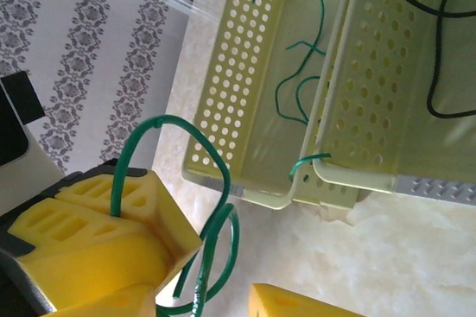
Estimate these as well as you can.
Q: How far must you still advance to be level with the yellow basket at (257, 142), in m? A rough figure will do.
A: 0.34m
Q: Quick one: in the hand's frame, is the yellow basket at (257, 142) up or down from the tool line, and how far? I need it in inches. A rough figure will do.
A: down 3in
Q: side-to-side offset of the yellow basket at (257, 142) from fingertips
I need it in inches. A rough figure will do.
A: right 3in
